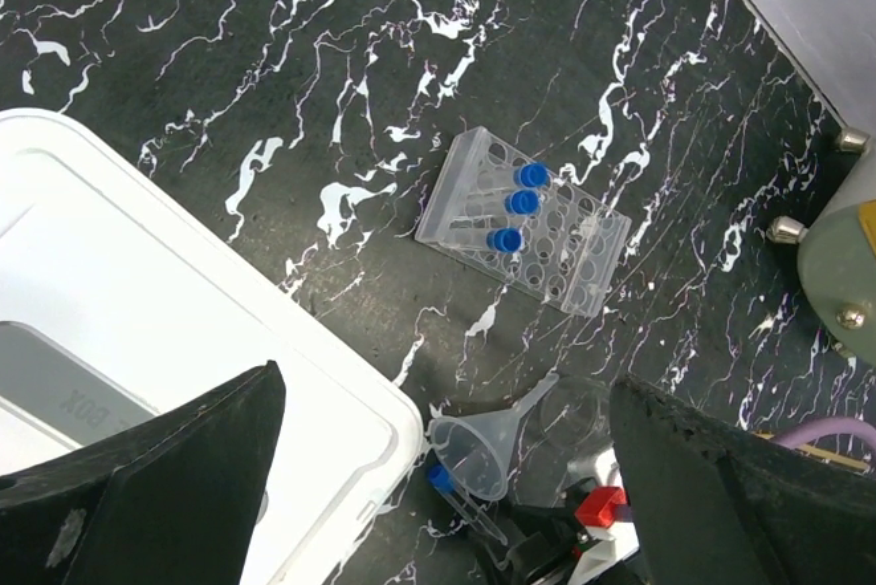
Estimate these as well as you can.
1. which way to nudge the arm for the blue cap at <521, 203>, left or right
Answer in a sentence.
I'm going with right.
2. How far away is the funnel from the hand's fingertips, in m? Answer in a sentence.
That's about 0.257 m.
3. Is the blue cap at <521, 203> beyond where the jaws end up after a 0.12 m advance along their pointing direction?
Yes.
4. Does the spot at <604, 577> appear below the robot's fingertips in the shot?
Yes.
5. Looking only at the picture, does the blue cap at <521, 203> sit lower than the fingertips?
No.
